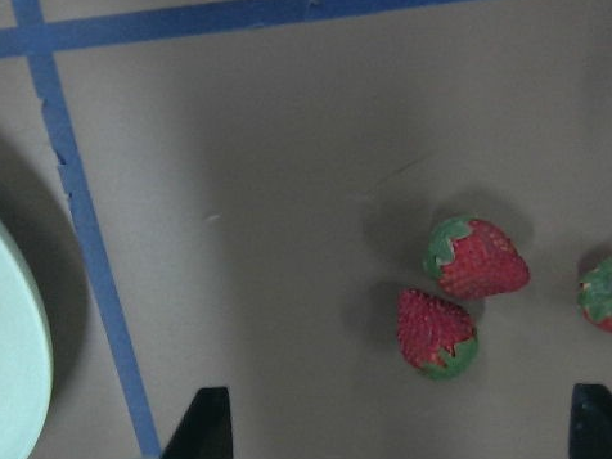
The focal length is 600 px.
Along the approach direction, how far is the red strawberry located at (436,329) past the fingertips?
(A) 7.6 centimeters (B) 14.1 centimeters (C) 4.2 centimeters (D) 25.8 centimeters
(A) 7.6 centimeters
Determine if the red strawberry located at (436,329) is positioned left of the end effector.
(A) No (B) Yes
(A) No
